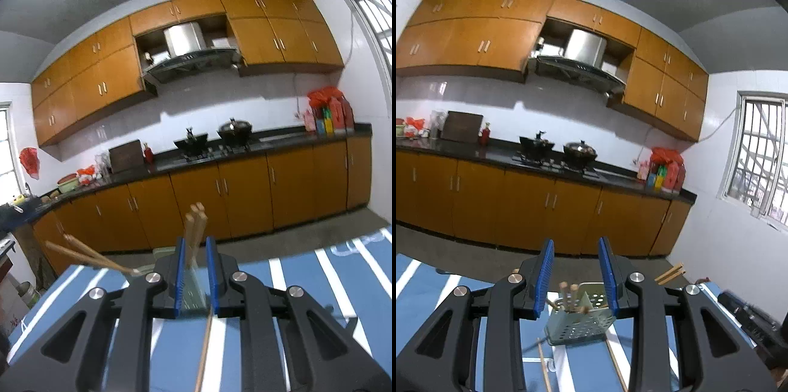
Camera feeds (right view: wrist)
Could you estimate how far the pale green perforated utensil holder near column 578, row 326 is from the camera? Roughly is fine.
roughly 28 cm
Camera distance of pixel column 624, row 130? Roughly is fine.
roughly 198 cm
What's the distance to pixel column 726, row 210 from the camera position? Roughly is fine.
roughly 149 cm
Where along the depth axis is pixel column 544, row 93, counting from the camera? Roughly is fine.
roughly 159 cm
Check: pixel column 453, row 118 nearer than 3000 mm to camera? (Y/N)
Y
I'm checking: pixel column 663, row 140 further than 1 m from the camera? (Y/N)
Y
